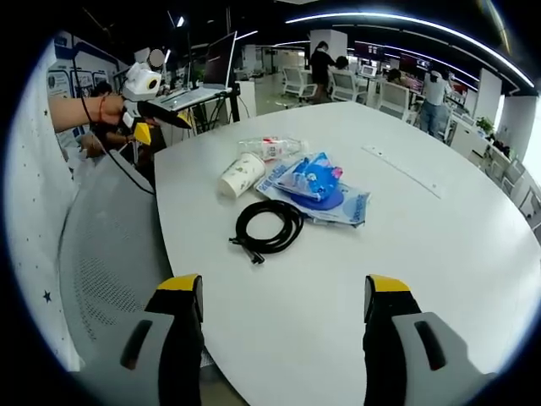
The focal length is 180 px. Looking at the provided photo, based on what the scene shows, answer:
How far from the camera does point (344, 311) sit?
187 mm

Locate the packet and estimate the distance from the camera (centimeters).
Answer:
(314,188), 32.0 centimeters

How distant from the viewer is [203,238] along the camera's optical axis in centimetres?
27.8

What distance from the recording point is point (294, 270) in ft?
0.78

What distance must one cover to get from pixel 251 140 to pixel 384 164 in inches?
14.37

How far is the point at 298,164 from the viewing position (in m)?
0.41

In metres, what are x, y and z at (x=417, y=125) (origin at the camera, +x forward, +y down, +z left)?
(1.951, -1.096, -2.097)

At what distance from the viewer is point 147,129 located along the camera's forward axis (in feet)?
0.76

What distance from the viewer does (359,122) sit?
0.69 meters

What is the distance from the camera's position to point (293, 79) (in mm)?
2774

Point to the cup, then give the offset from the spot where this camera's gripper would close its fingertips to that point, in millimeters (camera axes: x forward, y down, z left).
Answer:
[240,175], offset (193, -96, 83)

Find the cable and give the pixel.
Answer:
[269,225]

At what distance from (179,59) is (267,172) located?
191.14 inches

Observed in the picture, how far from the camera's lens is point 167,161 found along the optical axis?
482 millimetres

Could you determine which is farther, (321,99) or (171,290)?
(321,99)

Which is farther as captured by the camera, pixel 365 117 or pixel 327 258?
pixel 365 117

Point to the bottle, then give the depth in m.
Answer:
(275, 148), 0.411 m

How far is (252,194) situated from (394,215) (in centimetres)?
29.1

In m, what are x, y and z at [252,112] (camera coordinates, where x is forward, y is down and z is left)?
(2.028, -1.064, 0.336)

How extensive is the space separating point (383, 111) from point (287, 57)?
3.94 m

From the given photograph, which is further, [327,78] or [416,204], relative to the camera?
[327,78]
